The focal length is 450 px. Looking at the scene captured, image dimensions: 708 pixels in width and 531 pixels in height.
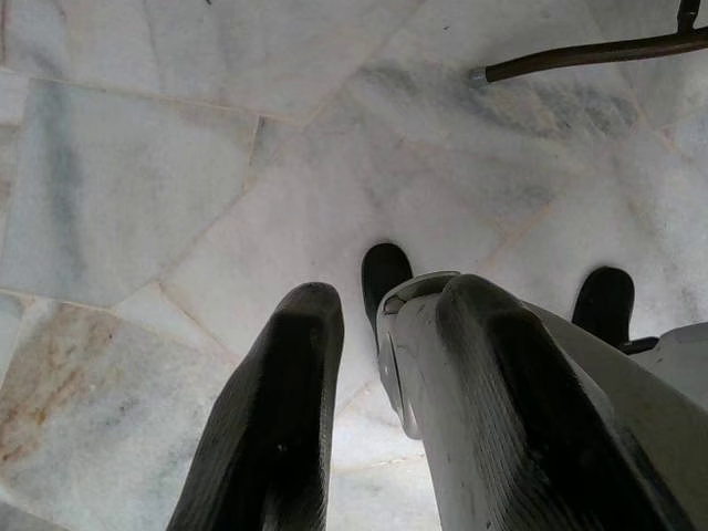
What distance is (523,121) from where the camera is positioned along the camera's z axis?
635 millimetres

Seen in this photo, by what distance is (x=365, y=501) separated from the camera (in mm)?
655

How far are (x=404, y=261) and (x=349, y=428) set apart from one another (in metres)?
0.254

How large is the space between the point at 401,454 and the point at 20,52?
2.655 feet

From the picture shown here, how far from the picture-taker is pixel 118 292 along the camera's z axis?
2.176 ft

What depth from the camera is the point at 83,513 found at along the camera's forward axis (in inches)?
26.71

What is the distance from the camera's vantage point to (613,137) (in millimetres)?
635

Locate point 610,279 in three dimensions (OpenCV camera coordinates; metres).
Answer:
(0.354, 0.019, 0.631)

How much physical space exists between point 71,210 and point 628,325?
0.823 metres

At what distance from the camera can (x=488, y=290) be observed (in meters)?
0.093

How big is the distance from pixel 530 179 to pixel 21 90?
754 millimetres

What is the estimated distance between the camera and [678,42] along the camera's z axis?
18.90 inches

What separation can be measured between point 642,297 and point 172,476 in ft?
2.406

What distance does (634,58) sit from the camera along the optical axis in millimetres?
511

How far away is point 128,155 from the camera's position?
656 millimetres

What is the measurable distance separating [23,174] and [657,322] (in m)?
0.948

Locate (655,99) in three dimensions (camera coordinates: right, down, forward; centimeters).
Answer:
(42.0, -23.6, 63.4)

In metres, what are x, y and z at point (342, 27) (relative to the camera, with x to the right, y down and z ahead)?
(-0.023, -0.339, 0.638)
